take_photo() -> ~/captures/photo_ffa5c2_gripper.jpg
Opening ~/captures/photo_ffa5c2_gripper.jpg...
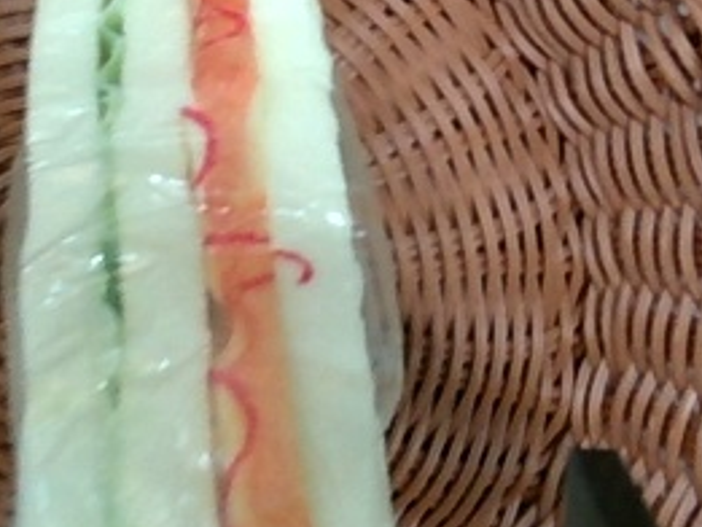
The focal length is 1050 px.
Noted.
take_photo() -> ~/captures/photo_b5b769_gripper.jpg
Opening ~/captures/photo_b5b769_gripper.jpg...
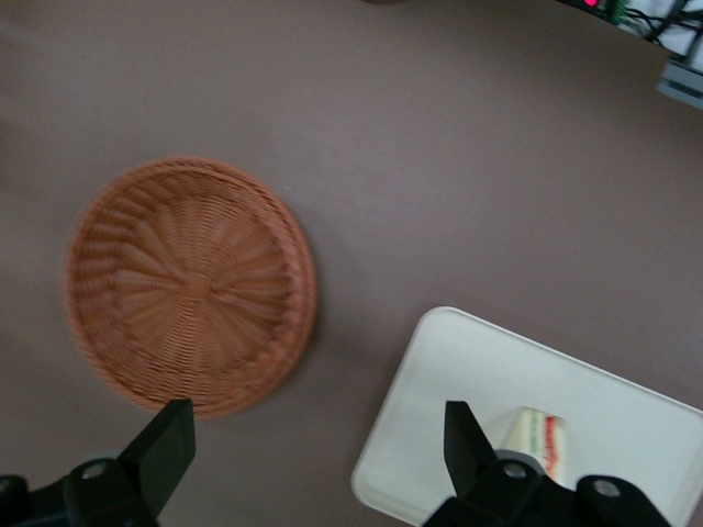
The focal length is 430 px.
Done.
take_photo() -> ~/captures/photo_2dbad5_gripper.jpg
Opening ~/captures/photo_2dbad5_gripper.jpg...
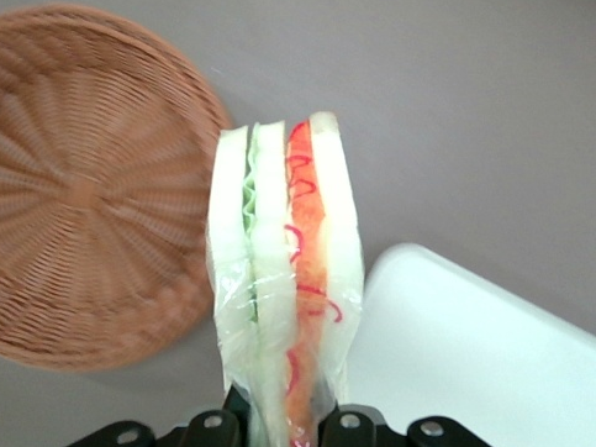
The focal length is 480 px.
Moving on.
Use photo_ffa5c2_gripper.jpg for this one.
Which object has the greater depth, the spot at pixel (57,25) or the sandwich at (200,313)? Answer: the spot at pixel (57,25)
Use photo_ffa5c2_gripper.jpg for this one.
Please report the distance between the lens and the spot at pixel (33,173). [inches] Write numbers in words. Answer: six inches
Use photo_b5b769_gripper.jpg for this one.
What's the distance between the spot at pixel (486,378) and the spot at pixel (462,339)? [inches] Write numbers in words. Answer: two inches
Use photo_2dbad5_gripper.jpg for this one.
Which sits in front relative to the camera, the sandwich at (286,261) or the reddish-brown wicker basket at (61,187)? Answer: the sandwich
